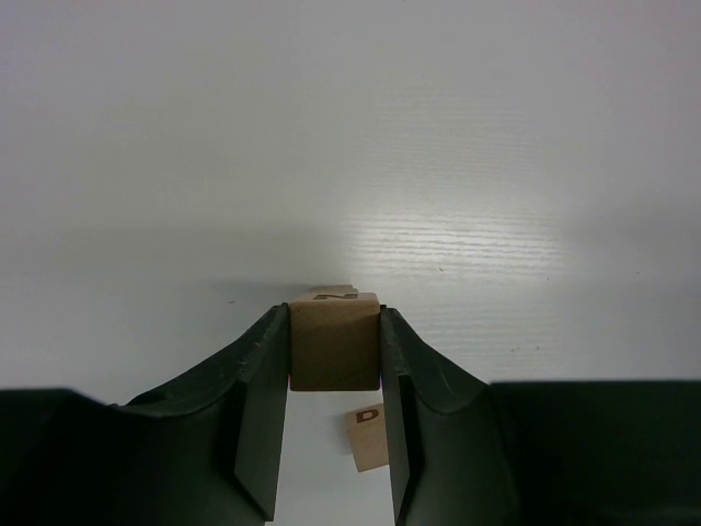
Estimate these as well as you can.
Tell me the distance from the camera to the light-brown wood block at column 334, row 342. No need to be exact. 141 mm
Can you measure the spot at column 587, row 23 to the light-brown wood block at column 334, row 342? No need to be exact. 315 mm
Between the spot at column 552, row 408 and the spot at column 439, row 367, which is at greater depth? the spot at column 439, row 367
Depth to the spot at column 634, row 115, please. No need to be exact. 311 mm
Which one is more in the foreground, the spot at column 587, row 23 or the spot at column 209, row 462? the spot at column 209, row 462
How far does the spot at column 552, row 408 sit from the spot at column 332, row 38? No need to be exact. 320 mm
